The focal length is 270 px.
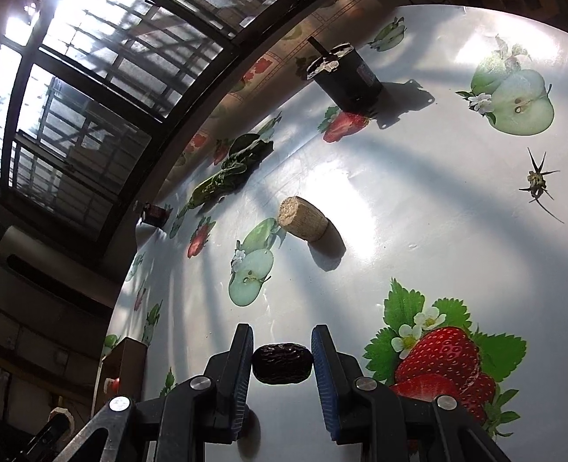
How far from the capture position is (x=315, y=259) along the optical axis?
0.194 metres

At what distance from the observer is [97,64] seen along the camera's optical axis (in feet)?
3.283

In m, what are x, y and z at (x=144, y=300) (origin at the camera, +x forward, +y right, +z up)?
(0.484, -0.284, -0.135)

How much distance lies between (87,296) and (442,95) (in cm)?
223.6

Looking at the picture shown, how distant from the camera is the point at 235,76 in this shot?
3.436ft

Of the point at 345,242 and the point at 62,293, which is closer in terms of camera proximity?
the point at 345,242

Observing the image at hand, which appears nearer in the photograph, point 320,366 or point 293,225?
point 320,366

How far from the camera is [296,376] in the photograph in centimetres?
11.0

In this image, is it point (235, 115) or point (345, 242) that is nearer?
point (345, 242)

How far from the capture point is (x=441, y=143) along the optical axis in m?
0.159

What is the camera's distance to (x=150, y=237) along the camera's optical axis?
2.409 feet

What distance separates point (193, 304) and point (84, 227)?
2272 millimetres

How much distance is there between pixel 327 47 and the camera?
429 mm

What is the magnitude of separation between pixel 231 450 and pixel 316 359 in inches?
5.01

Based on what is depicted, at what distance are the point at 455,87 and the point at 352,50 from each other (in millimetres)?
111

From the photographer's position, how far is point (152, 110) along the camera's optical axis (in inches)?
50.18

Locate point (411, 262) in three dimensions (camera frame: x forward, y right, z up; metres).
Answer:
(0.136, 0.070, -0.016)

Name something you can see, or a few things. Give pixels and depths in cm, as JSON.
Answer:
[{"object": "beige cork-like cylinder", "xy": [303, 219], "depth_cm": 18.8}, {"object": "black cylindrical motor", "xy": [345, 74], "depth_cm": 23.3}, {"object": "dark wrinkled date", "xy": [282, 363], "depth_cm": 10.9}]
